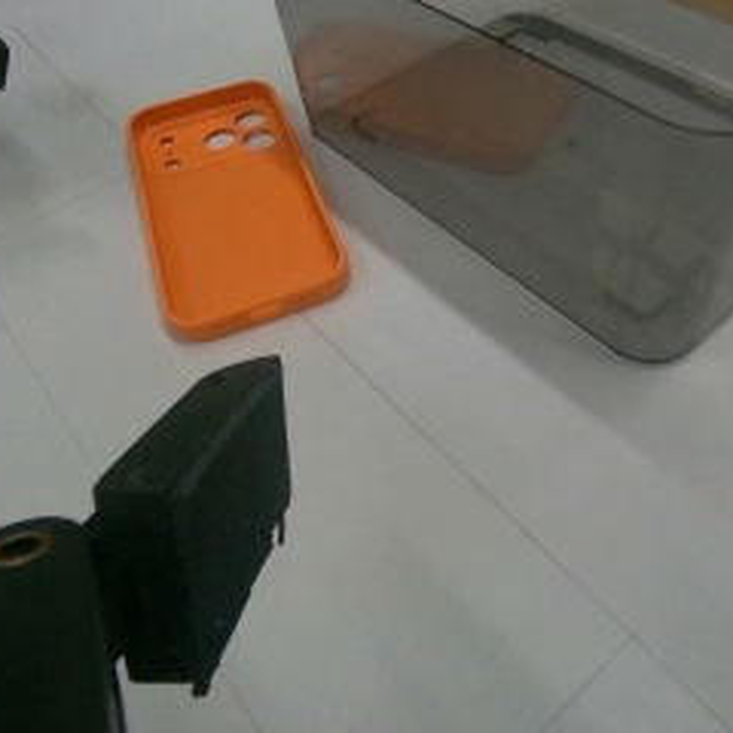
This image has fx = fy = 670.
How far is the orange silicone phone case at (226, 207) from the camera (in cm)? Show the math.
True span: about 7.8 cm
Edges: (147, 234), (312, 179)
Apparent span = sqrt((312 - 147)^2 + (234 - 179)^2) = 174 px
Distance = focal length * true span / apparent span = 670 * 7.8 / 174 = 30.0 cm
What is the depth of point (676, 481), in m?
0.22
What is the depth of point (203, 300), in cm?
27.1
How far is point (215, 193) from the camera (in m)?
0.31
